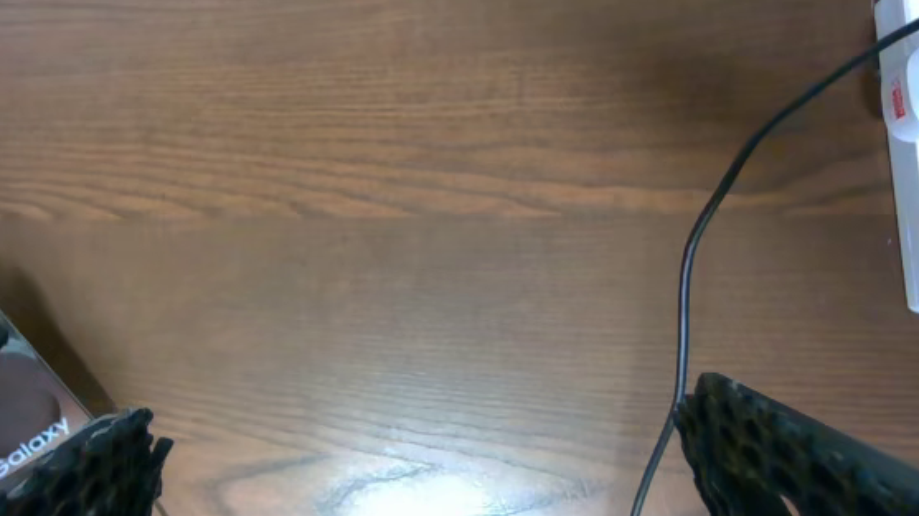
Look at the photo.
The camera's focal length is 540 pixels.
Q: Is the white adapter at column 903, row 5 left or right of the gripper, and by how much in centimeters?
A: right by 30.2
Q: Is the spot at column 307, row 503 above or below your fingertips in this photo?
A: below
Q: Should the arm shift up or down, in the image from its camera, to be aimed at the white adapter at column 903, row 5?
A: up
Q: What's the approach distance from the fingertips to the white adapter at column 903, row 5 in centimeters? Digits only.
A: 28.1
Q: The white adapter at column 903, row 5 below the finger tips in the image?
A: no
